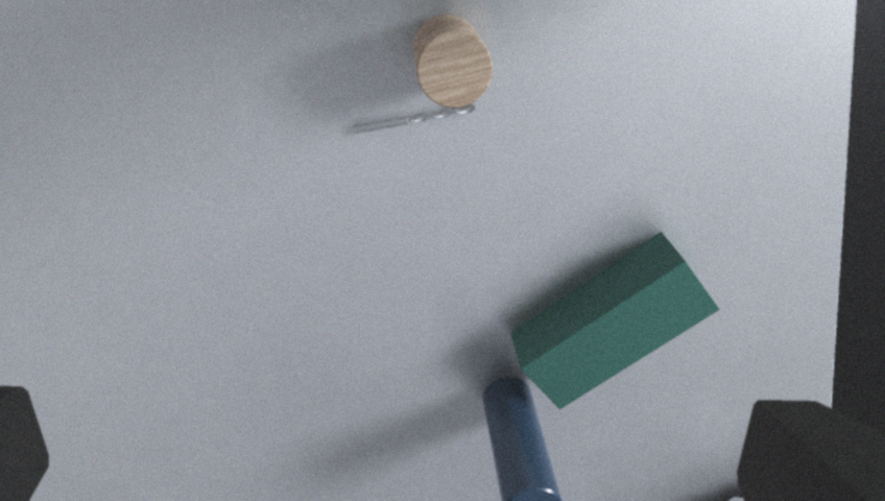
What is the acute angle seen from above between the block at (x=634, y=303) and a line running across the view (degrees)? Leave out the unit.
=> 39
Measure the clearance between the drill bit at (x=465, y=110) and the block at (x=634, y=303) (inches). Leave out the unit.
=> 4.3
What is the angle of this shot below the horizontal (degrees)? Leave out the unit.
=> 62
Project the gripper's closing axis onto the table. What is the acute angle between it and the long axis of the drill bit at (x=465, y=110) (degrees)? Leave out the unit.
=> 9
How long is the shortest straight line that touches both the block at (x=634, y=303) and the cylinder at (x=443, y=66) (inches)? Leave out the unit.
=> 4.9
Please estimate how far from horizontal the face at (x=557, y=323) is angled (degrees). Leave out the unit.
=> 90
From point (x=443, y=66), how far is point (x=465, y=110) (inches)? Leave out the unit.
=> 1.9
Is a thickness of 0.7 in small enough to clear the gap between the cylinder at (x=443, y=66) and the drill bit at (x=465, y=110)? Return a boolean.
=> False
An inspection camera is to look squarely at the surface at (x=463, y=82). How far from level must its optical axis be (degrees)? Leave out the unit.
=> 90
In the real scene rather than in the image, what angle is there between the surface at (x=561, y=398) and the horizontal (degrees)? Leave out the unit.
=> 0
